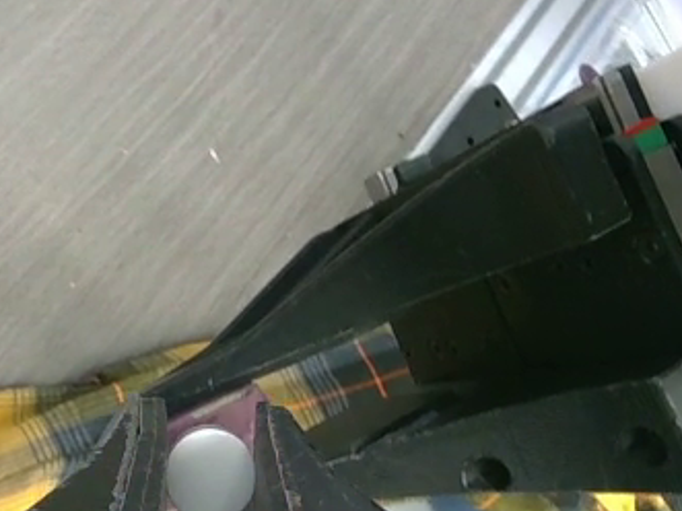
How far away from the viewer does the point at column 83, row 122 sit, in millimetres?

around 406 millimetres

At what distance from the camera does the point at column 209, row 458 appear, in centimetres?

around 13.0 centimetres

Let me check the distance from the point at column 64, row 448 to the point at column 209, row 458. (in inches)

around 9.3 inches

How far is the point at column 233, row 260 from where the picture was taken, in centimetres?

around 45.6 centimetres

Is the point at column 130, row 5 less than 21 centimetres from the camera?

no

